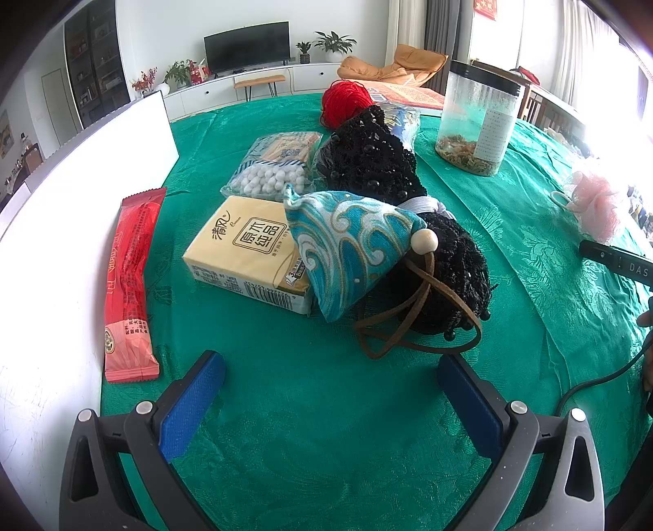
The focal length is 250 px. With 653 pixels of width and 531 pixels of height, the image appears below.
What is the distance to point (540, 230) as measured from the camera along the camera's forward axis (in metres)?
0.173

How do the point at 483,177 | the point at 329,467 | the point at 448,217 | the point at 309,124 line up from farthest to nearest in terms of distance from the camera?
1. the point at 309,124
2. the point at 483,177
3. the point at 448,217
4. the point at 329,467

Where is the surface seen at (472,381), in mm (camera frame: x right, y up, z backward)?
(53, -37, -78)

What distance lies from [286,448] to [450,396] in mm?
74

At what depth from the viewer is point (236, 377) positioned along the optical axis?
0.107 metres

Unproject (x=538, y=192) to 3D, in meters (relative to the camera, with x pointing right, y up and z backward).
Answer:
(0.257, 0.108, -0.216)

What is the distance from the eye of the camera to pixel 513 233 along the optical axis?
0.551ft

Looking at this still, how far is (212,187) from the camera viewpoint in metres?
0.201

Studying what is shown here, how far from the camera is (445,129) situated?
0.719ft

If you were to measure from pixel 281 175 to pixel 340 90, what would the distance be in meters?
0.176

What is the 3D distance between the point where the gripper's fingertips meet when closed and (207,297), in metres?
0.075

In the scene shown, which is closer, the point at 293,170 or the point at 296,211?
the point at 296,211

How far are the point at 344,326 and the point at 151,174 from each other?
237 mm

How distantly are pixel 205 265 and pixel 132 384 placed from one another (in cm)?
8.3

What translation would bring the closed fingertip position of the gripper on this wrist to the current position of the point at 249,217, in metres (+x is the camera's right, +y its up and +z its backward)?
(-0.046, 0.071, -0.004)

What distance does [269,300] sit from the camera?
4.90 inches

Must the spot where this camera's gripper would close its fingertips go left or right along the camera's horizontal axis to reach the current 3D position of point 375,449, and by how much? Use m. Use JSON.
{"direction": "right", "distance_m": 0.020}

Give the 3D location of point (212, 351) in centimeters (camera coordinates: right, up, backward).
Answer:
(-5.3, -3.2, -10.3)

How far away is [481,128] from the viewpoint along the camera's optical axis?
18.1cm

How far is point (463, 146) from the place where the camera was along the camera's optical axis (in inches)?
8.22

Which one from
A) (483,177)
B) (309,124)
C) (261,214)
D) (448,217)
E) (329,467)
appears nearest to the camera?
(329,467)

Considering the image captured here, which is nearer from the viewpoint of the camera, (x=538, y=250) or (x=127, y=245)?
(x=127, y=245)

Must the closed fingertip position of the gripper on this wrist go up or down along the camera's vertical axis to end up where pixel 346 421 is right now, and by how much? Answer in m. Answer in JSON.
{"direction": "down", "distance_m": 0.026}

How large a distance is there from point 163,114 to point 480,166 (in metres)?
0.364

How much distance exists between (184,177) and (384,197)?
8.74 inches

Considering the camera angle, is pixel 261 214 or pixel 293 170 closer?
pixel 261 214

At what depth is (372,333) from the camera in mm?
117
